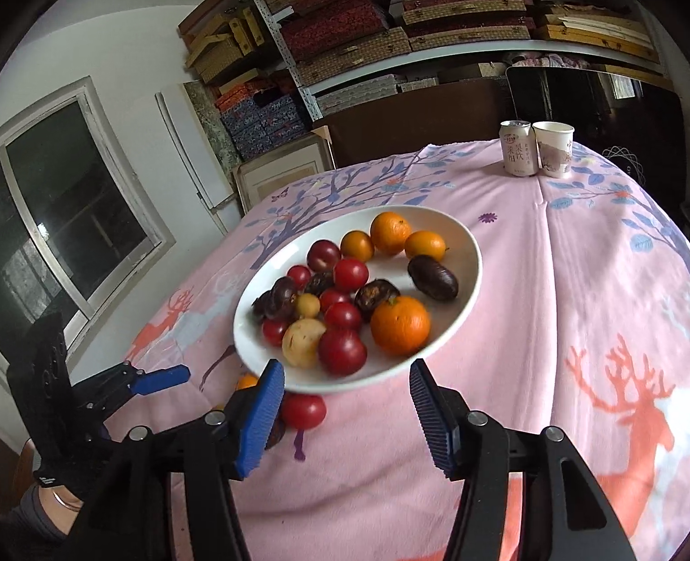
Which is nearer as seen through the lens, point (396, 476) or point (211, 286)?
point (396, 476)

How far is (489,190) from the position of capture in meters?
0.367

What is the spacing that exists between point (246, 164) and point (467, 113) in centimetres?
119.0

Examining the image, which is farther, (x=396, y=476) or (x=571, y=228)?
(x=571, y=228)

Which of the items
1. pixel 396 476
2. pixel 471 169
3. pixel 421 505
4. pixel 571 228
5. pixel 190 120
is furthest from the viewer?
pixel 190 120

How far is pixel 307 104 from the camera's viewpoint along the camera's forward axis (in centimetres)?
117.5

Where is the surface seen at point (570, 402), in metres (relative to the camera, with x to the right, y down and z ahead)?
(0.148, 0.077, 0.122)

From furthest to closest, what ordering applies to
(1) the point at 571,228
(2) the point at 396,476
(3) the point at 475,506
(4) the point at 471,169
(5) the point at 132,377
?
(4) the point at 471,169, (1) the point at 571,228, (5) the point at 132,377, (2) the point at 396,476, (3) the point at 475,506

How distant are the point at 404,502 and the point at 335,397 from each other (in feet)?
0.334

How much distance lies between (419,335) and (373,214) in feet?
0.693

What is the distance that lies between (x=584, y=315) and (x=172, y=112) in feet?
5.833

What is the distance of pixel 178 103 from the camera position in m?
1.126

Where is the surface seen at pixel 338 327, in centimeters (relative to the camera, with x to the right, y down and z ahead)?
(-0.5, 3.5, 20.4)

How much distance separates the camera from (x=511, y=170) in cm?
38.1

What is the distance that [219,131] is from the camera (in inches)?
55.80

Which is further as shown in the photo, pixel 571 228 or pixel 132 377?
pixel 571 228

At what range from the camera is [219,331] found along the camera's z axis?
34.0 centimetres

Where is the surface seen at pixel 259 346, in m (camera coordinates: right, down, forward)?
(-0.085, 0.064, 0.258)

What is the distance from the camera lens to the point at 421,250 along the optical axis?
253 mm

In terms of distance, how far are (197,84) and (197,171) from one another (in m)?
0.609

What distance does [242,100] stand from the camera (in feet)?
4.272

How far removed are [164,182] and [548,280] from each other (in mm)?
1589

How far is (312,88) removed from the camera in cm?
110.7
